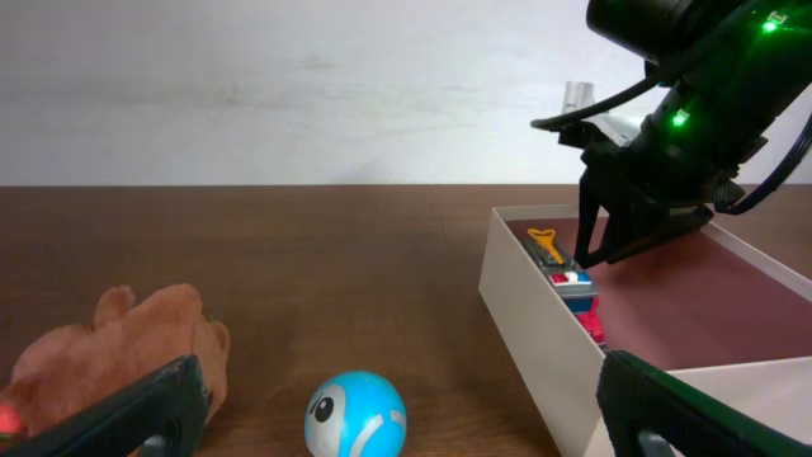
If the camera had to dodge the brown plush located at (85,361), which way should it dodge, left or right?
Right
Suppose the robot wants the brown plush located at (85,361) to leave its view as fast as possible. Should it rotate the camera left or right?
Right
